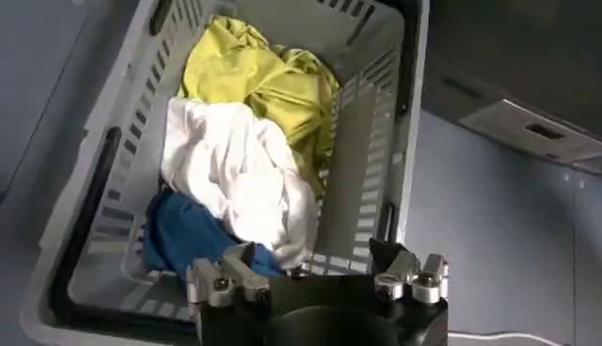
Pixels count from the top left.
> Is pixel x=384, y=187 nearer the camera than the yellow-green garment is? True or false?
true
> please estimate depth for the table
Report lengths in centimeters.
not visible
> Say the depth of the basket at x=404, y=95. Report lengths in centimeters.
41.4
